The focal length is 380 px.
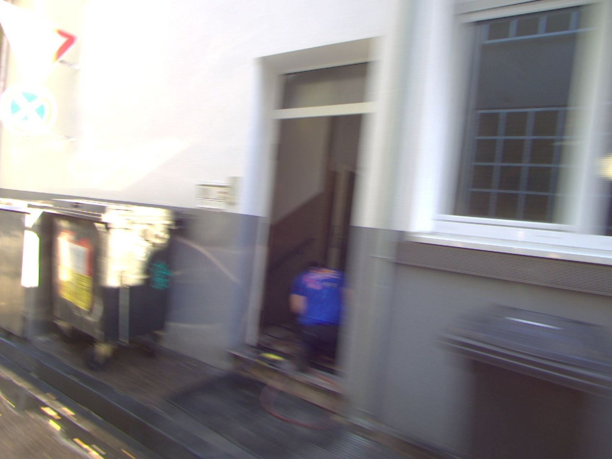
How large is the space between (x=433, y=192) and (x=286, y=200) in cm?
273

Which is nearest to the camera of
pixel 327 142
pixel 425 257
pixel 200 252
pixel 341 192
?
pixel 425 257

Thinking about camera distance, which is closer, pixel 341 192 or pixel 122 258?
pixel 122 258

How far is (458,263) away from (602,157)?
1020 millimetres

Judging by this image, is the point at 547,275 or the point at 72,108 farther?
the point at 72,108

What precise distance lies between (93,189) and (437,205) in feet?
13.4

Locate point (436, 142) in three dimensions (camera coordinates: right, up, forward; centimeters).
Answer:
(91, 58, 260)

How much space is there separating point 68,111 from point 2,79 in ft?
7.15

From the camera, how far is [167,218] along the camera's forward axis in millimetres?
3412

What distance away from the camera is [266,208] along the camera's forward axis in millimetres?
3593

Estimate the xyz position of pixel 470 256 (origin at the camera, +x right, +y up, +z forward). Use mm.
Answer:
(1023, -163, 2309)

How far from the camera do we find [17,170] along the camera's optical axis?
231 inches

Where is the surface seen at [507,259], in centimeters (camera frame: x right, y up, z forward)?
(119, -17, 217)

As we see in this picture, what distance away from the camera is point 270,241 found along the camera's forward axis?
3.80 metres

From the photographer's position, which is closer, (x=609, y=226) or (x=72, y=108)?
(x=609, y=226)

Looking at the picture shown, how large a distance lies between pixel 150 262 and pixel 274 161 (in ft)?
4.63

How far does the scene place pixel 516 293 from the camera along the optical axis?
216 centimetres

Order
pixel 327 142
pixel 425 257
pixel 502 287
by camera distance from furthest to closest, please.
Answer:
pixel 327 142, pixel 425 257, pixel 502 287

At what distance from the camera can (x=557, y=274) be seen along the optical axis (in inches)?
80.6

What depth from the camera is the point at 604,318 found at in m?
1.94

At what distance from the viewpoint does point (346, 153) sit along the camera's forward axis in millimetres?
6097

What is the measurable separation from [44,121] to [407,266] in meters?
4.60

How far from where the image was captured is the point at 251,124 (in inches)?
133
